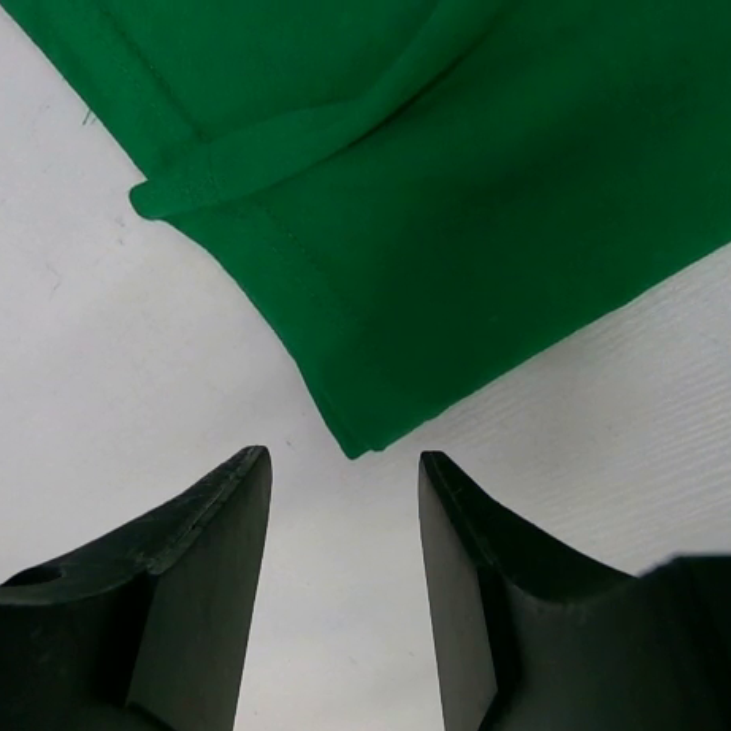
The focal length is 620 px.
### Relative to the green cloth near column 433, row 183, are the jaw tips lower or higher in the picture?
lower

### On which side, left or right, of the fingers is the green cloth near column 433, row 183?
right

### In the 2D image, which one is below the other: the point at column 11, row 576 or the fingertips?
the point at column 11, row 576

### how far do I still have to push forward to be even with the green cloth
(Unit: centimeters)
approximately 5.3cm

